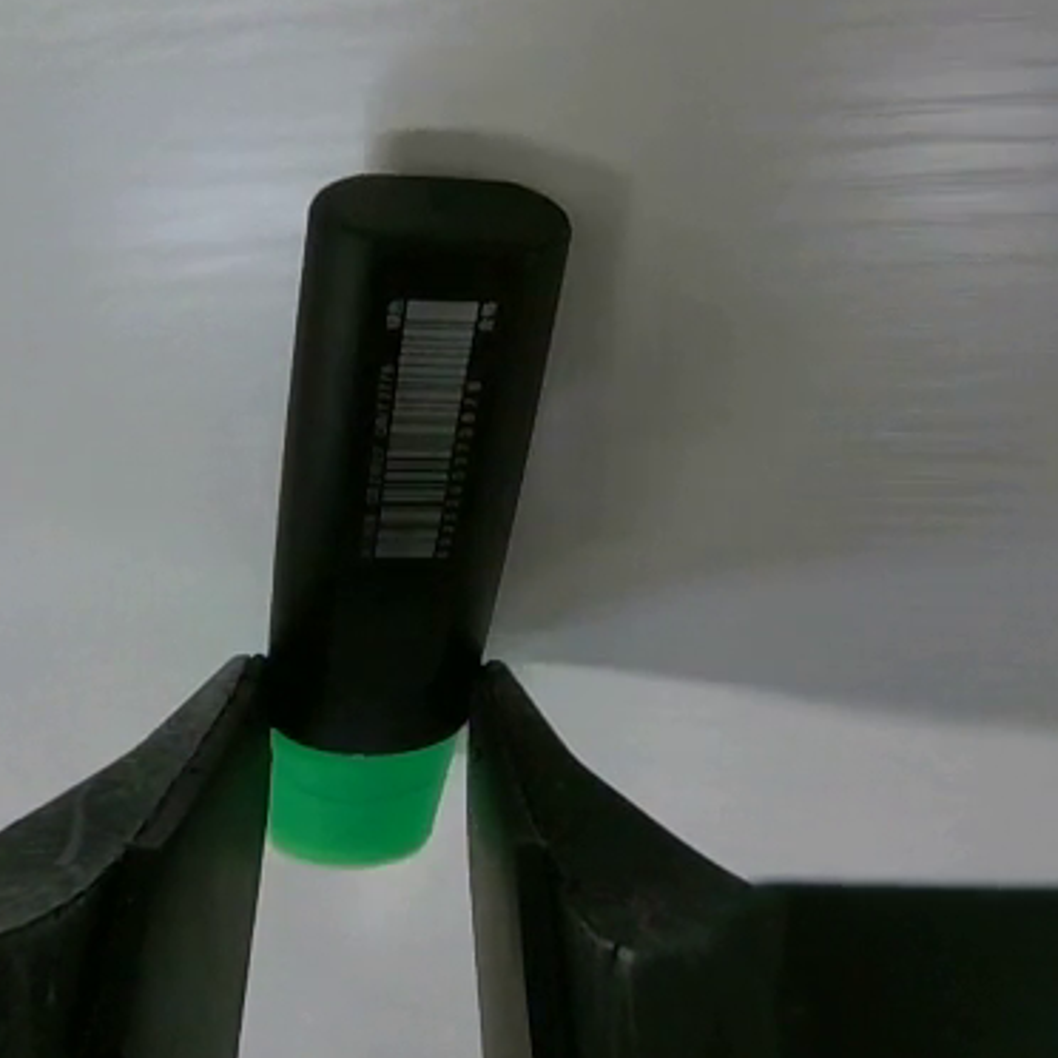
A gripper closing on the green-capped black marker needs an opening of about 25 millimeters.
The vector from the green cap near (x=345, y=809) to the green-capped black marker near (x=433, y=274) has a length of 79 millimeters.
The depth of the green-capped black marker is 99 millimeters.
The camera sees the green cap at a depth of 149 millimeters.
